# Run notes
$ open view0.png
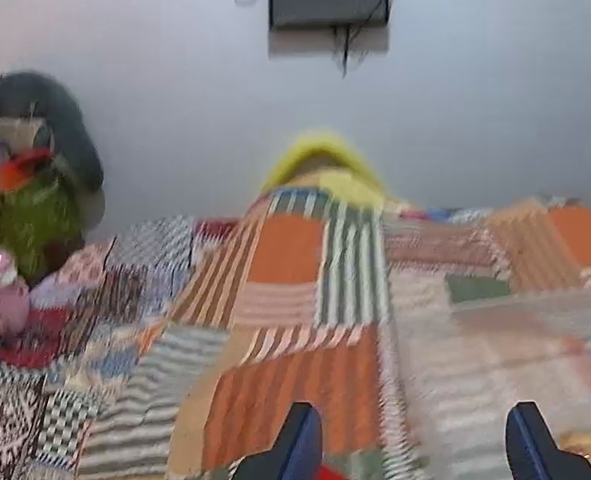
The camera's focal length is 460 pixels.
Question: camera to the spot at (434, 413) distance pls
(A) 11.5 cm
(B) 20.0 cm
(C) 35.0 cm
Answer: (C)

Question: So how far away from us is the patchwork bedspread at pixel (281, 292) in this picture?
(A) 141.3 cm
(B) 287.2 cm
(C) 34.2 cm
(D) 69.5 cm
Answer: (D)

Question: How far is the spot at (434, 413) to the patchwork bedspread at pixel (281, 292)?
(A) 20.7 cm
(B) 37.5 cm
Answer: (B)

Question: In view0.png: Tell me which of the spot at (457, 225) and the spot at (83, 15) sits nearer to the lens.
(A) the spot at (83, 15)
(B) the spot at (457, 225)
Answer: (B)

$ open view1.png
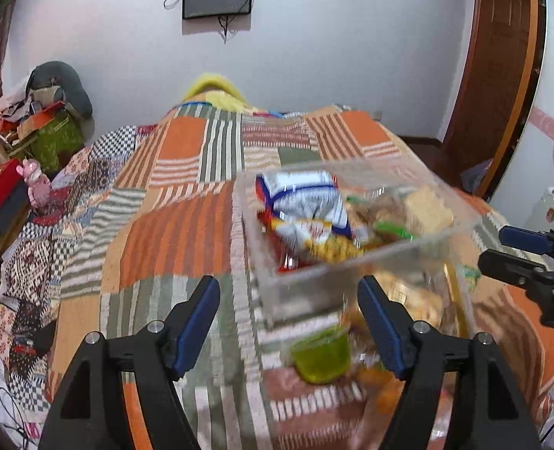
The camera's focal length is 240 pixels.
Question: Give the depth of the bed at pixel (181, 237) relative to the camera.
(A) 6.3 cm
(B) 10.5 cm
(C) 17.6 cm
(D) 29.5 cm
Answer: (D)

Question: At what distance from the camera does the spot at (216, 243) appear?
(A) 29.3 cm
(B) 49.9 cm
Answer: (A)

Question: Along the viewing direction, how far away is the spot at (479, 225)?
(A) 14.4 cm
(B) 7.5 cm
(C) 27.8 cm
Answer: (C)

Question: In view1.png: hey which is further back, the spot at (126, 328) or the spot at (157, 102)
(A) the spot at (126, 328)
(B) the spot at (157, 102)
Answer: (B)

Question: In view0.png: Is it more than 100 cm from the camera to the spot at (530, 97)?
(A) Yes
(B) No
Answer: (A)

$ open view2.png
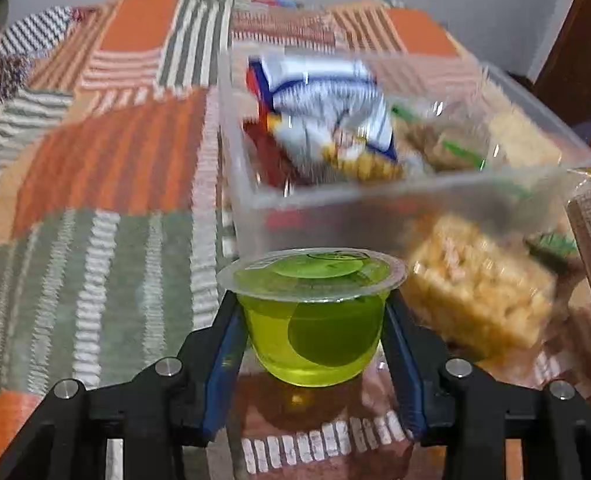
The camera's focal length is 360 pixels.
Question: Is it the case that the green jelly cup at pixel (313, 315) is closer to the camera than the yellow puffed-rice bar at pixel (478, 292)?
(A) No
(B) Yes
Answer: (B)

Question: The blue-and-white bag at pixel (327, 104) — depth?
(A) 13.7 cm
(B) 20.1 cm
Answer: (B)

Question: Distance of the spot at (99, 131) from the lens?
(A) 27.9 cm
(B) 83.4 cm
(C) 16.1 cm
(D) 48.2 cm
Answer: (A)

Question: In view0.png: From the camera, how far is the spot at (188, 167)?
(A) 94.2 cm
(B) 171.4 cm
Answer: (B)

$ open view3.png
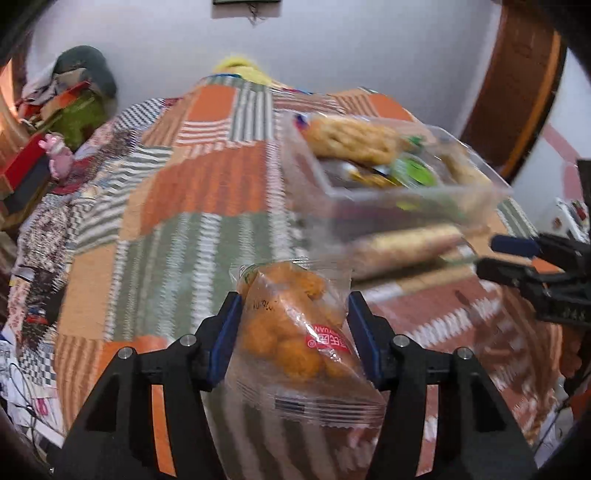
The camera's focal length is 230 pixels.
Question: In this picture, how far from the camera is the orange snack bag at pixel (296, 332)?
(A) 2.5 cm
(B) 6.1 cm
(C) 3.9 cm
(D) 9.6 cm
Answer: (D)

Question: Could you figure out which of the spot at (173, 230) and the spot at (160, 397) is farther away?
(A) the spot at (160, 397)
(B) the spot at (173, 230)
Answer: (B)

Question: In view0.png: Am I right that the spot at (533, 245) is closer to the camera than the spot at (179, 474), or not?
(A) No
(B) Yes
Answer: (A)

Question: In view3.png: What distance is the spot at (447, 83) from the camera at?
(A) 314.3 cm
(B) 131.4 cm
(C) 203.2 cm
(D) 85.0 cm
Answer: (B)

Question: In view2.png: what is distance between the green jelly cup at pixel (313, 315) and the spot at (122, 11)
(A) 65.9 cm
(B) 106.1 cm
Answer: (A)

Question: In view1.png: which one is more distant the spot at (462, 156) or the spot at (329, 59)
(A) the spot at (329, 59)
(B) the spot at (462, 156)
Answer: (B)

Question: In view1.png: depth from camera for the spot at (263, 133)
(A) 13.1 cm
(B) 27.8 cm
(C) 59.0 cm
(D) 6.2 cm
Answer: (C)

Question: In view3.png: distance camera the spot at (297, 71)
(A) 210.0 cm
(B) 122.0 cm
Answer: (B)

